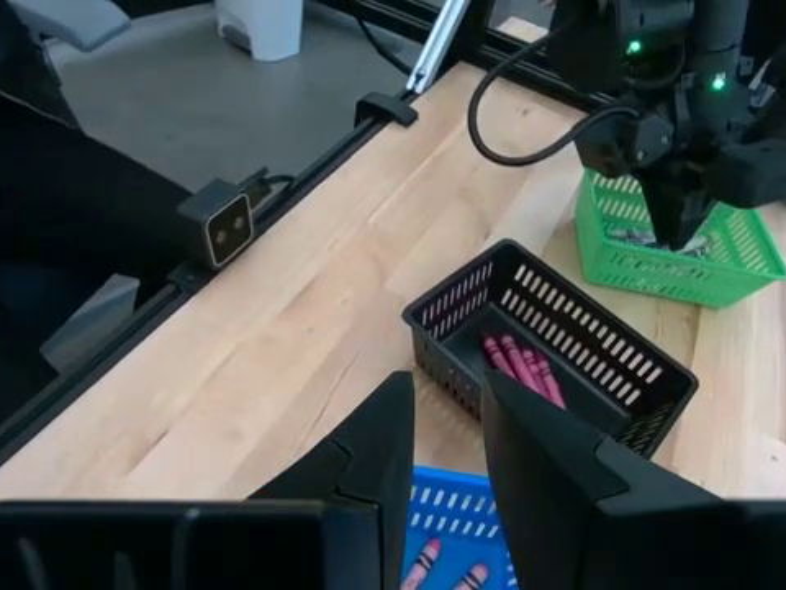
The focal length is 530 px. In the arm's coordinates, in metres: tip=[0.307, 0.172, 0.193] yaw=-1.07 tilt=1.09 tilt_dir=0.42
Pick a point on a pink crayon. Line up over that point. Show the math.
Pink crayon: pixel (495, 353)
Spot straight below the gripper: below the image
Gap right in the image: about 0.084 m
Gap up in the image: about 0.157 m
Image right, in the arm's axes = (cos(yaw), sin(yaw)) = (cos(-1.07), sin(-1.07)) = (0.480, -0.877)
Image up, in the arm's axes = (-sin(yaw), cos(yaw)) = (0.877, 0.480)
Move = gap right * image right + gap up * image up = 0.084 * (0.480, -0.877) + 0.157 * (0.877, 0.480) = (0.178, 0.002) m
Goal = tip + move = (0.307, 0.172) + (0.178, 0.002) = (0.485, 0.174) m
Distance to move = sqrt(0.178^2 + 0.002^2) = 0.178 m
Lined up before moving (within 0.02 m)? 0.178 >= 0.02, so no
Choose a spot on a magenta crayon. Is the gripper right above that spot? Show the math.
Magenta crayon: pixel (429, 554)
Spot straight below the gripper: below the image
Gap right in the image: about 0.034 m
Gap up in the image: about 0.024 m
Image right, in the arm's axes = (cos(yaw), sin(yaw)) = (cos(-1.07), sin(-1.07)) = (0.480, -0.877)
Image up, in the arm's axes = (-sin(yaw), cos(yaw)) = (0.877, 0.480)
Move = gap right * image right + gap up * image up = 0.034 * (0.480, -0.877) + 0.024 * (0.877, 0.480) = (0.037, -0.018) m
Goal = tip + move = (0.307, 0.172) + (0.037, -0.018) = (0.344, 0.154) m
Distance to move = sqrt(0.037^2 + (-0.018)^2) = 0.041 m
Lined up (within 0.02 m)? 0.041 >= 0.02, so no
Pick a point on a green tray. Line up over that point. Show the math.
Green tray: pixel (718, 279)
Spot straight below the gripper: below the image
Gap right in the image: about 0.264 m
Gap up in the image: about 0.229 m
Image right, in the arm's axes = (cos(yaw), sin(yaw)) = (cos(-1.07), sin(-1.07)) = (0.480, -0.877)
Image up, in the arm's axes = (-sin(yaw), cos(yaw)) = (0.877, 0.480)
Move = gap right * image right + gap up * image up = 0.264 * (0.480, -0.877) + 0.229 * (0.877, 0.480) = (0.328, -0.122) m
Goal = tip + move = (0.307, 0.172) + (0.328, -0.122) = (0.635, 0.050) m
Distance to move = sqrt(0.328^2 + (-0.122)^2) = 0.350 m
Lined up before moving (within 0.02 m)? 0.350 >= 0.02, so no
